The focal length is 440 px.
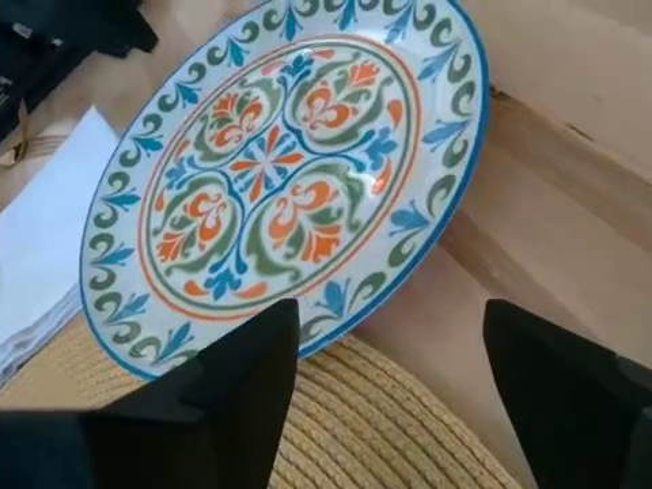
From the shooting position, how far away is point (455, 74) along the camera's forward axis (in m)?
0.157

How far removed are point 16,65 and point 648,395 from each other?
1.669 ft

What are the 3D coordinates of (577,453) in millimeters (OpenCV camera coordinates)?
(40, 33, 67)

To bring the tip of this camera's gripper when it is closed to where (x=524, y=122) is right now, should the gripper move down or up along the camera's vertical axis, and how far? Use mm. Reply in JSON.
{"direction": "up", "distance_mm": 62}

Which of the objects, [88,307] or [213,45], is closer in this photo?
[88,307]

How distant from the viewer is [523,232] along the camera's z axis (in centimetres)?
13.5

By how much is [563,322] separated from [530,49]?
0.348 ft

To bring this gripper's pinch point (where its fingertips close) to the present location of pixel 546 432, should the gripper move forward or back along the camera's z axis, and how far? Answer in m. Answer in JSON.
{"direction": "back", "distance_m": 0.032}

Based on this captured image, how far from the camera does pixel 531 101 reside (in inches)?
6.02

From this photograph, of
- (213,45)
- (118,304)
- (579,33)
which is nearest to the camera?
(579,33)

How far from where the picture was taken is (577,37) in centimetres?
15.4

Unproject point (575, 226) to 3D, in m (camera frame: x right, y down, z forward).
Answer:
(0.075, -0.006, 0.128)

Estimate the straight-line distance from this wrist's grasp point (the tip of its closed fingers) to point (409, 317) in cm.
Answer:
3.7

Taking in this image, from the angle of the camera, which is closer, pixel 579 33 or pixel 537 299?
pixel 537 299

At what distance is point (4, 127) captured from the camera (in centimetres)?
43.2

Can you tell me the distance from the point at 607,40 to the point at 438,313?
0.371ft

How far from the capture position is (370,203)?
0.164 metres

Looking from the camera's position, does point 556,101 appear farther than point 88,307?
No

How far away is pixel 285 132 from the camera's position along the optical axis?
0.210 metres

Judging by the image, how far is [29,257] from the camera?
28.1cm

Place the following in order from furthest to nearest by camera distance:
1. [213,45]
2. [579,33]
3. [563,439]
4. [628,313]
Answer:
[213,45] > [579,33] > [628,313] > [563,439]

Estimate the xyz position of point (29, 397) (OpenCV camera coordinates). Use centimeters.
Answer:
(-14.6, 7.6, 22.8)

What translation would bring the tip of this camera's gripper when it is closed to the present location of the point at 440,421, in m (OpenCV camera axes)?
(0.014, 0.032, 0.015)

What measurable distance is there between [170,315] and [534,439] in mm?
156

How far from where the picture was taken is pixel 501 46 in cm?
17.0

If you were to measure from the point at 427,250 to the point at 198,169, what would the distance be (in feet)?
0.484
